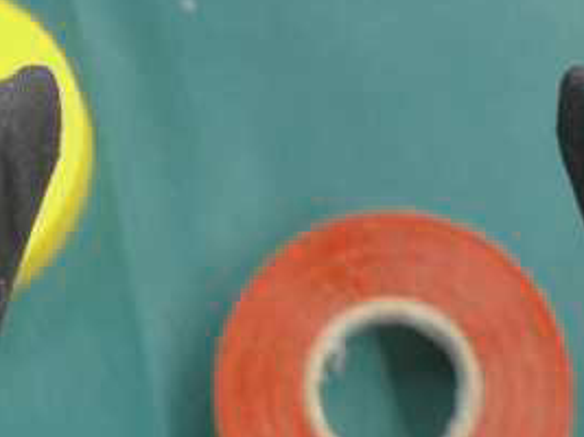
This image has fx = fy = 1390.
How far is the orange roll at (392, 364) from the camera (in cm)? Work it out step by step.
Actual size ≈ 7.5 cm
Edges: (215, 364), (569, 364)
Apparent size = 569 − 215 = 354 px
Distance from the camera = focal length × actual size / apparent size = 1390 × 7.5 / 354 = 29.4 cm
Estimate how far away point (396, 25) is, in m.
0.34
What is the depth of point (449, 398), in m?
0.31
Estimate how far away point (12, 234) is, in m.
0.15
